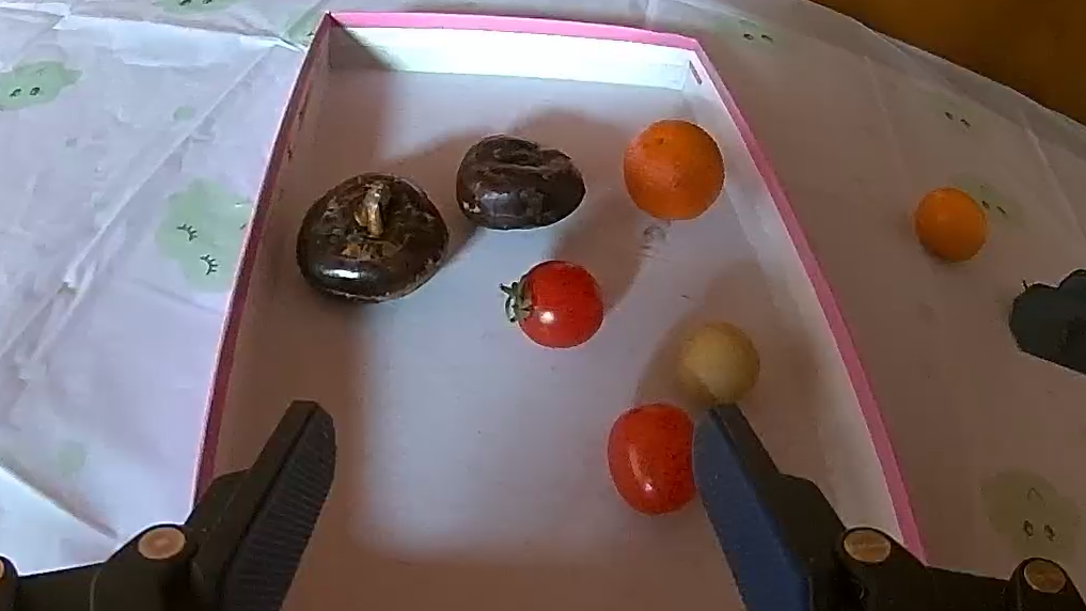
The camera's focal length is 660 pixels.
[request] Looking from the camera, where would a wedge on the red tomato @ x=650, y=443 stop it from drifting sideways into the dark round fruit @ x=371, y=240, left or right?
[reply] left
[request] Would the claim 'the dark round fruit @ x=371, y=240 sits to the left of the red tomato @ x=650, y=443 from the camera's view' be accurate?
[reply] yes
